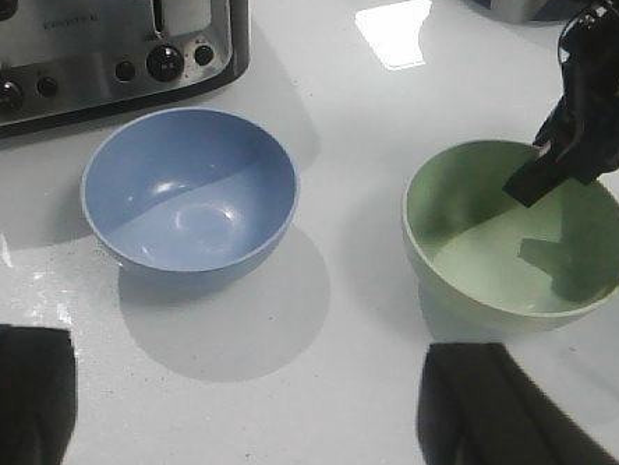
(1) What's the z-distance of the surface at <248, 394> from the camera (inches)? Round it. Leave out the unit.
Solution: 16
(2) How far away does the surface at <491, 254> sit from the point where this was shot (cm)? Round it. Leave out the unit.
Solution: 47
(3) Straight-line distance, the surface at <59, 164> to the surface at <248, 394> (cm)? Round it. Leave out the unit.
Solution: 23
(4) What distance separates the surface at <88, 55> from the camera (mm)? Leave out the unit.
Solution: 471
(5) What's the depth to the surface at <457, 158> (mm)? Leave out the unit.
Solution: 453
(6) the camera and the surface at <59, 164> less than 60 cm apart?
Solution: yes
